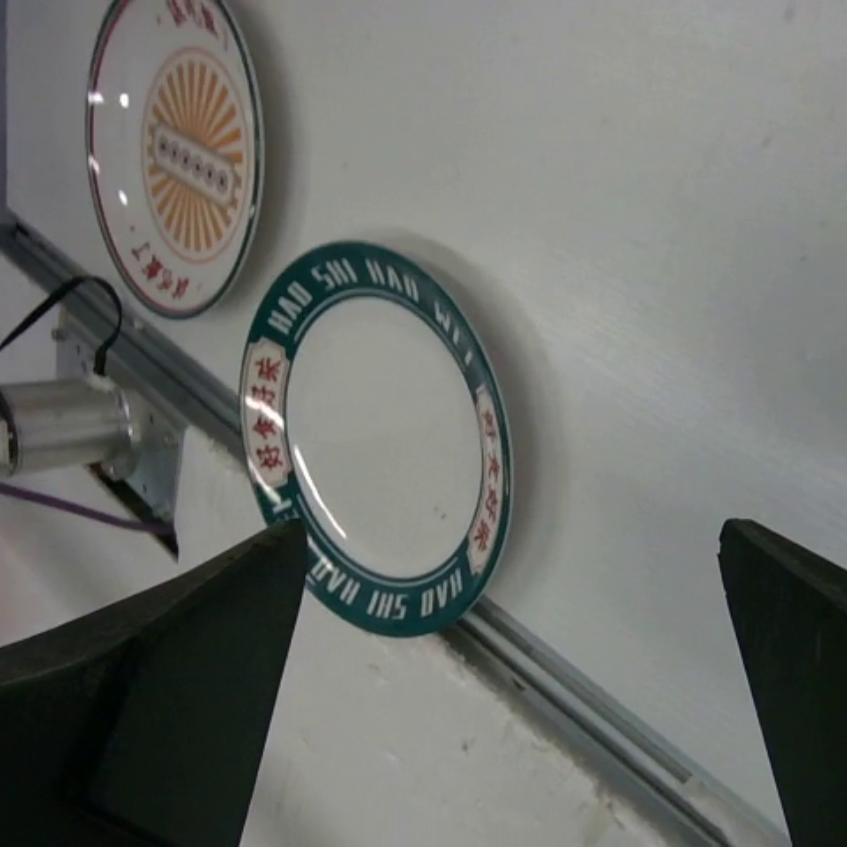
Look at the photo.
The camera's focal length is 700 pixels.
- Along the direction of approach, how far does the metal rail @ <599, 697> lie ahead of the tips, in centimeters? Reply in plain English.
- For the fingertips to be even with the metal rail @ <599, 697>, the arm must advance 3 cm.
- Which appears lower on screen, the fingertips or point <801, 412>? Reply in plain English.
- In the photo, the fingertips appear lower than point <801, 412>.
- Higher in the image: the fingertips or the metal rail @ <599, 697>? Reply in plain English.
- The fingertips are higher in the image.
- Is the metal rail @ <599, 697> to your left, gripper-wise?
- no
